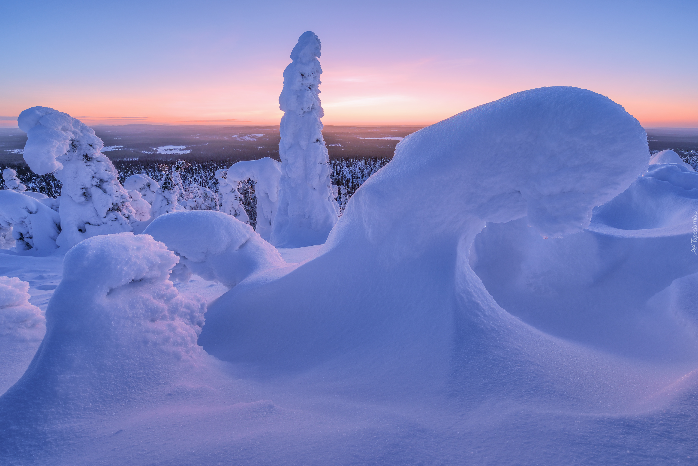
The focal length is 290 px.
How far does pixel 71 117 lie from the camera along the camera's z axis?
12578 mm

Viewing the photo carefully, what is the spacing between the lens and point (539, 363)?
2570mm

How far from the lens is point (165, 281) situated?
3512 millimetres

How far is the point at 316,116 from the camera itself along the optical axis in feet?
49.8

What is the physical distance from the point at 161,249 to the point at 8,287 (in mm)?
2603

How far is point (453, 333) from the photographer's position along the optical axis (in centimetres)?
288

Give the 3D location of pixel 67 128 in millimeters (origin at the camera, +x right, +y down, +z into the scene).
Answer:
(-12007, -4447, 12500)

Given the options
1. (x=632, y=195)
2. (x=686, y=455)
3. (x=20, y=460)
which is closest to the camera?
(x=686, y=455)

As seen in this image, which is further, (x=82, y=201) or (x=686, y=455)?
(x=82, y=201)

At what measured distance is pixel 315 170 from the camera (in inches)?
626

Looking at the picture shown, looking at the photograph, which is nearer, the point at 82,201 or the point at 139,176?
the point at 82,201

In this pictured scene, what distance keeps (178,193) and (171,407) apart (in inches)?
962

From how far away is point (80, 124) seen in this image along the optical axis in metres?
13.0

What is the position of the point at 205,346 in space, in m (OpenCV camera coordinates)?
(-1.95, 1.55, 3.97)

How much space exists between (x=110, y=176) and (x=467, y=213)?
1659cm

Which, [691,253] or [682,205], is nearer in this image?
[691,253]

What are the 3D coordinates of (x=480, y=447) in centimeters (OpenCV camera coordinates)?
(77, 125, 172)

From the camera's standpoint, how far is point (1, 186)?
36.2m

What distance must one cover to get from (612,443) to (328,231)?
15.3 meters

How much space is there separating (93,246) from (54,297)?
21.6 inches

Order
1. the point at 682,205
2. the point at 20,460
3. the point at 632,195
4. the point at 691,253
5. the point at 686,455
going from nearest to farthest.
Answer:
the point at 686,455 < the point at 20,460 < the point at 691,253 < the point at 682,205 < the point at 632,195

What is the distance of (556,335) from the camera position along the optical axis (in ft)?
11.8

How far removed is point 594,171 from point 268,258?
16.6 ft
